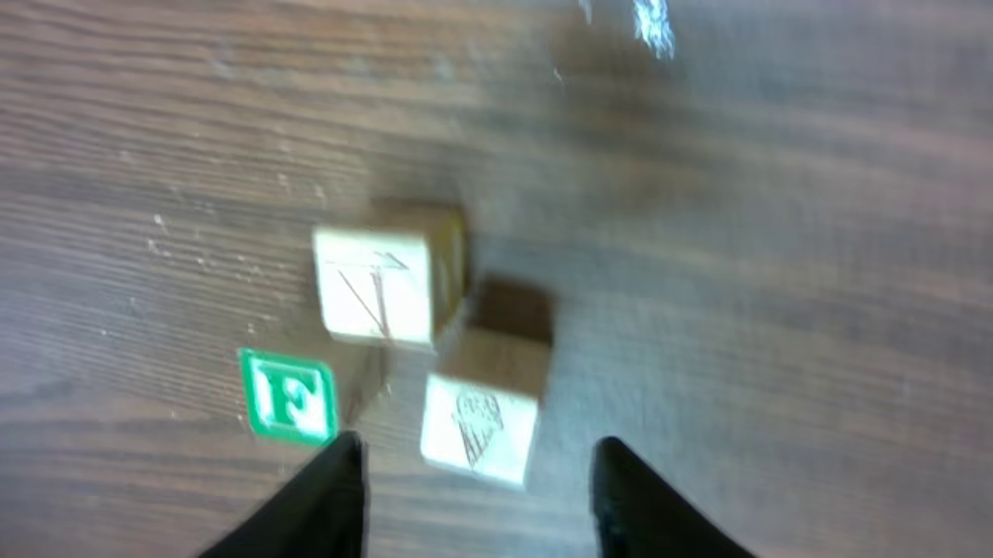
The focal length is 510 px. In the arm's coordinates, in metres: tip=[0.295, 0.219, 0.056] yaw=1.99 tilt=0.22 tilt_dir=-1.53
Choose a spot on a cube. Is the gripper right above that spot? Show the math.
Cube: pixel (487, 380)
Going straight down, the gripper lands at: (534, 322)
Offset right in the image ≈ -0.009 m
Offset up in the image ≈ -0.006 m
Image right, in the arm's axes = (cos(yaw), sin(yaw)) = (cos(1.99), sin(1.99)) = (-0.407, 0.913)
Image up, in the arm's axes = (-sin(yaw), cos(yaw)) = (-0.913, -0.407)
Move = offset right * image right + offset up * image up = -0.009 * (-0.407, 0.913) + (-0.006) * (-0.913, -0.407) = (0.009, -0.006) m
Goal = tip + move = (0.295, 0.219) + (0.009, -0.006) = (0.304, 0.213) m
Distance to move = sqrt(0.009^2 + (-0.006)^2) = 0.011 m
Lined up (within 0.02 m)? 0.011 < 0.02, so yes
